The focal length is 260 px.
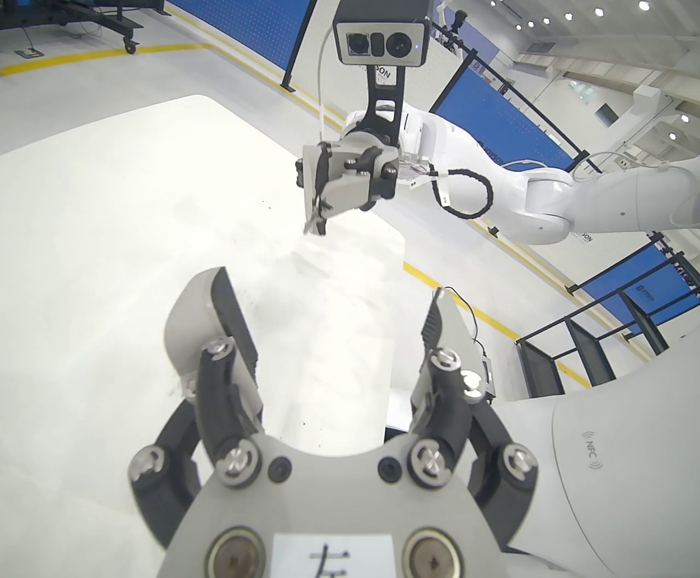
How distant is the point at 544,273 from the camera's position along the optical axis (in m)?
3.68

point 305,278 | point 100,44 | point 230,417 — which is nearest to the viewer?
point 230,417

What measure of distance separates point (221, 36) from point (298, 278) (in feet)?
11.72

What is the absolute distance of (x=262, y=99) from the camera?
232.0 cm

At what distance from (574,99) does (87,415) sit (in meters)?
5.41

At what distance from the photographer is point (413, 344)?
1.53 m

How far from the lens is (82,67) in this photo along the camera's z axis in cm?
138.5

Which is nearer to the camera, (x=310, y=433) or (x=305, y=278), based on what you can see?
(x=310, y=433)

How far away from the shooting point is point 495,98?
2458 millimetres

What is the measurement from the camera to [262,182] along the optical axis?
19.83 inches

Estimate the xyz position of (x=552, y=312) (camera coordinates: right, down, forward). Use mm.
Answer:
(2510, 263, 3006)

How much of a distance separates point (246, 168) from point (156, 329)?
1.189 feet

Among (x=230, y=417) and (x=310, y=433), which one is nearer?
(x=230, y=417)

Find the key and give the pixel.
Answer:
(314, 226)

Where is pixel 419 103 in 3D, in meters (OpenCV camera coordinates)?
(0.815, -1.937, 2.651)

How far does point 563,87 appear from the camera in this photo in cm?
334.6

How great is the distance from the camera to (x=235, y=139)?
538 millimetres

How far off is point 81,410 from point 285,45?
3.40 metres
